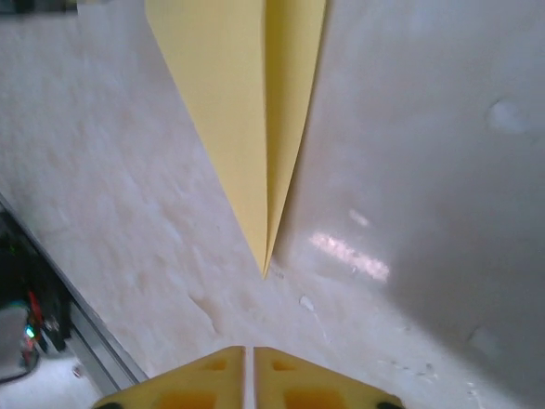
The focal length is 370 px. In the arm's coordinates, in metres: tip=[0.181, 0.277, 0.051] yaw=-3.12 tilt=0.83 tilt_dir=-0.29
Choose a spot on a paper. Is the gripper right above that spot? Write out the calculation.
Paper: pixel (240, 56)
Spot straight below the gripper: (339, 313)
Offset right in the picture ≈ -0.044 m
Offset up in the picture ≈ 0.086 m
Picture right, in the arm's axes = (cos(yaw), sin(yaw)) = (cos(-3.12), sin(-3.12)) = (-1.000, -0.022)
Picture up, in the arm's axes = (-sin(yaw), cos(yaw)) = (0.022, -1.000)
Move = offset right × picture right + offset up × picture up = -0.044 × (-1.000, -0.022) + 0.086 × (0.022, -1.000) = (0.046, -0.085) m
Target = tip + move = (0.181, 0.277) + (0.046, -0.085) = (0.227, 0.192) m
Distance to move = √(0.046² + (-0.085)²) = 0.097 m
Lined up (within 0.02 m)? 0.097 ≥ 0.02, so no
